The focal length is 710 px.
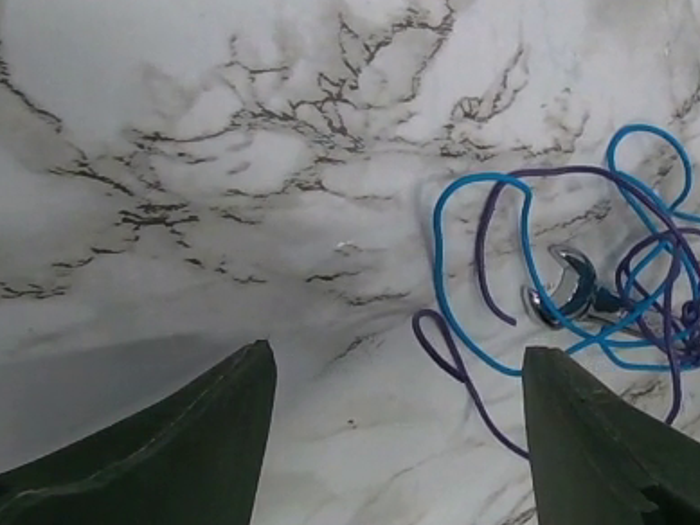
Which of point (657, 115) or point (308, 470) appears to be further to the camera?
point (657, 115)

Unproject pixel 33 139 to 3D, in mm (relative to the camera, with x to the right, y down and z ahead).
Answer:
(-56, -22, 133)

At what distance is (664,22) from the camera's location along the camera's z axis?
20.2 centimetres

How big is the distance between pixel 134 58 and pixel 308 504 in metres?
0.116

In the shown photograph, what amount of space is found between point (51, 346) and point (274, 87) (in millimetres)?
68

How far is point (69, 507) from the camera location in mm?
69

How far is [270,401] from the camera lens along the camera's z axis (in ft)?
0.467

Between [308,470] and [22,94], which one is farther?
[308,470]

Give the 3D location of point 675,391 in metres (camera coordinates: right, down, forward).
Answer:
(0.122, 0.048, 0.251)

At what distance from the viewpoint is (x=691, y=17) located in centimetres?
20.7

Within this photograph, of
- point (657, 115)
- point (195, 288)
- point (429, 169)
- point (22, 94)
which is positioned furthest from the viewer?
point (657, 115)

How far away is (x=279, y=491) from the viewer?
0.589 feet

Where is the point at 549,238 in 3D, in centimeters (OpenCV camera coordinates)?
(5.9, -0.7, 20.2)

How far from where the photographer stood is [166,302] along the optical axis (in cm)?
15.2

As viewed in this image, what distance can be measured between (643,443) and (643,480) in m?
0.013

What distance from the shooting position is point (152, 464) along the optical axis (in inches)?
3.41

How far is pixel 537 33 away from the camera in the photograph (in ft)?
0.591

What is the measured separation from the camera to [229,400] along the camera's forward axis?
115 mm

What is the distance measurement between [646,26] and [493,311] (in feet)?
0.313

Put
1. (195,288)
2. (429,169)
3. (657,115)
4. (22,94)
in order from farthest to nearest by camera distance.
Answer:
(657,115)
(429,169)
(195,288)
(22,94)

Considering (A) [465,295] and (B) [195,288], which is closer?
(B) [195,288]

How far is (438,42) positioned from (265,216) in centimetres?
5.8
